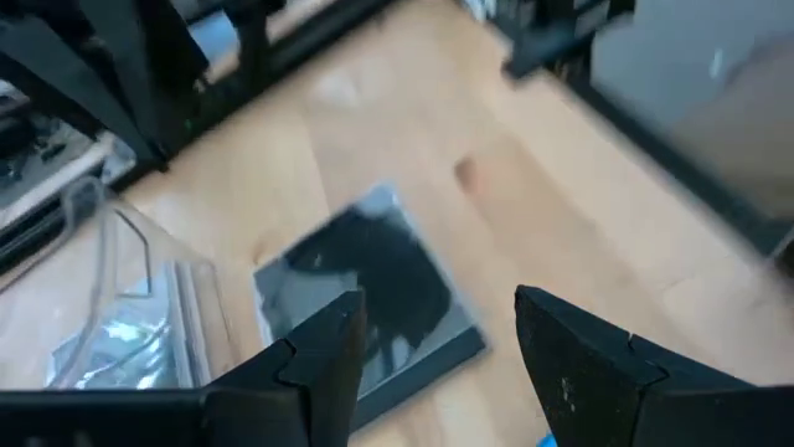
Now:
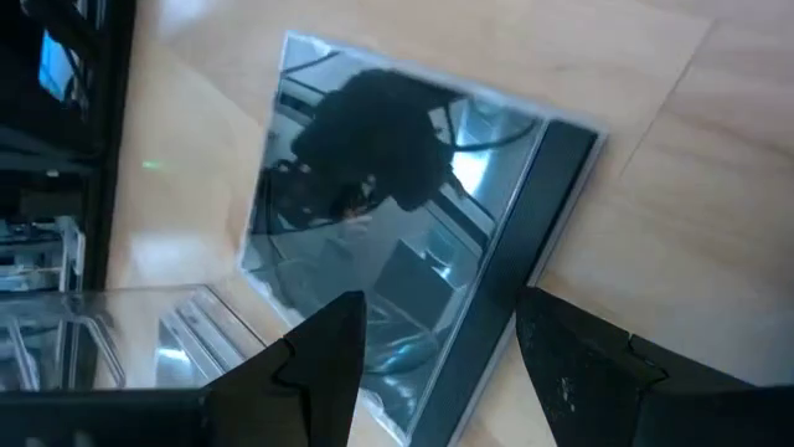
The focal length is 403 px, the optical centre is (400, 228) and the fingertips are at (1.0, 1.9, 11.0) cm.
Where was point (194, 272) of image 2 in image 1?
[204, 249]
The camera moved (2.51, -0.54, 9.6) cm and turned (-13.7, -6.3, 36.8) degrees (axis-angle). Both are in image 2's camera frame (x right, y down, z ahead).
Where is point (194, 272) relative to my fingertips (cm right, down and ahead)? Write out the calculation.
Same point in image 1: (204, 249)
Lens distortion: small
Without the rotation = (204, 249) rotated by (13.7, 6.3, -36.8) degrees = (275, 254)
Parallax in x = 275 − 194 = 81 px
Pixels from centre = 275 − 400 = -125 px
Depth = (focal length × move right − pixels from centre × move ahead) / parallax = (403 × 2.51 − (-125) × 9.6) / 81 = (1011.53 − (-1200)) / 81 = 2211.53 / 81 = 27.3 cm
Right of the camera = (x − centre x) × depth / focal length = (194 − 400) × 27.3 / 403 = -14.0 cm
Down from the camera = (y − centre y) × depth / focal length = (272 − 228) × 27.3 / 403 = 3.0 cm
From the fingertips = (right, down, depth) − fingertips = (-14.0, 3.0, 27.3) − (1.0, 1.9, 11.0) = (-15.0, 1.1, 16.3) cm
Between the fingers? no
